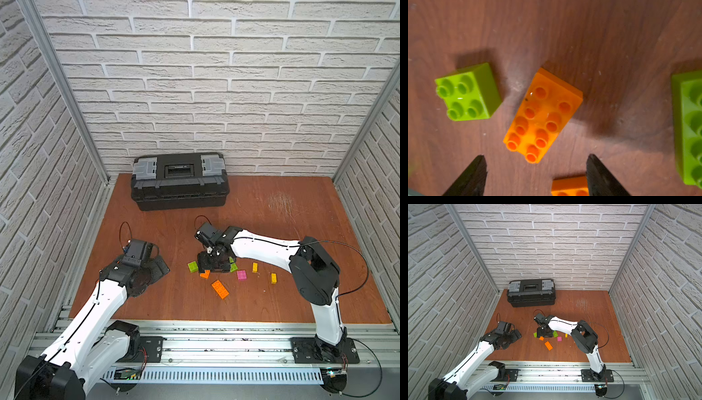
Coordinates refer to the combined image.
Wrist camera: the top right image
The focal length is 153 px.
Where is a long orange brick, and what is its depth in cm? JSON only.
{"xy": [544, 116], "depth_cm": 9.9}
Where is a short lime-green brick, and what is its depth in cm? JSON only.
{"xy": [468, 92], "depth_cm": 9.5}
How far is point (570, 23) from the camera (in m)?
0.087
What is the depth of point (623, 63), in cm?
8.6
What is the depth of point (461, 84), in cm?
9.4
